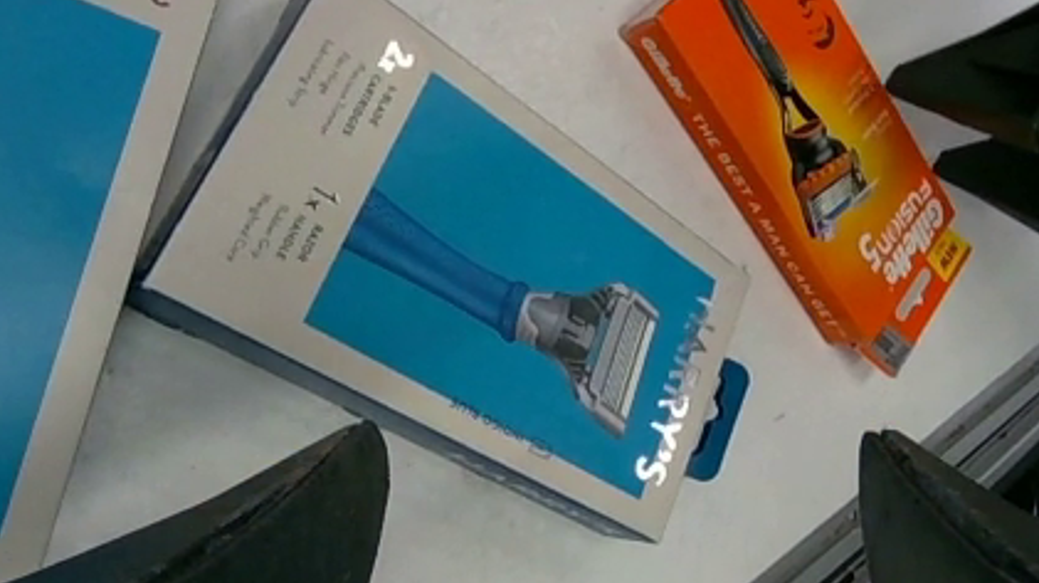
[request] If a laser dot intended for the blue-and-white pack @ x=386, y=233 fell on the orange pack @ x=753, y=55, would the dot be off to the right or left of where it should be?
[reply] right
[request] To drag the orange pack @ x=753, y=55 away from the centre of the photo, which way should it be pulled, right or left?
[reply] right
